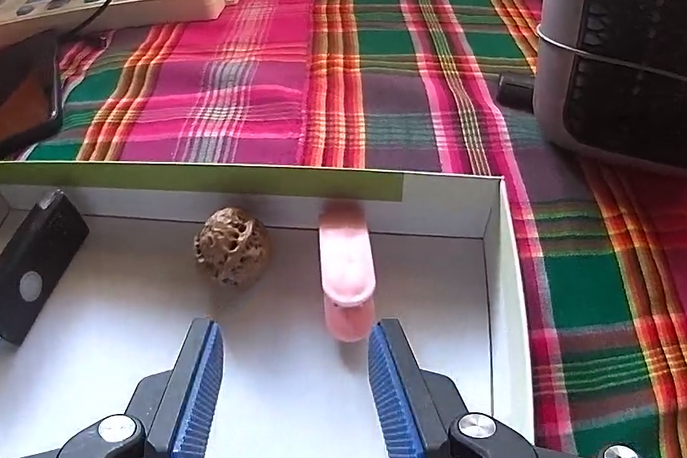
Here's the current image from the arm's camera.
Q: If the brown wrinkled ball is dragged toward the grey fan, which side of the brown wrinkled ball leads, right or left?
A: Right
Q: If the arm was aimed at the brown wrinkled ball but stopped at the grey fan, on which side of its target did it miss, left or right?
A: Right
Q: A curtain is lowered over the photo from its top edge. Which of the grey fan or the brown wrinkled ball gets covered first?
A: The grey fan
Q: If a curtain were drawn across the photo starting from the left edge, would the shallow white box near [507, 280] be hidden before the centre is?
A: No
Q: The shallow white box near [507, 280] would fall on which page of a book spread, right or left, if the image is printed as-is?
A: Right
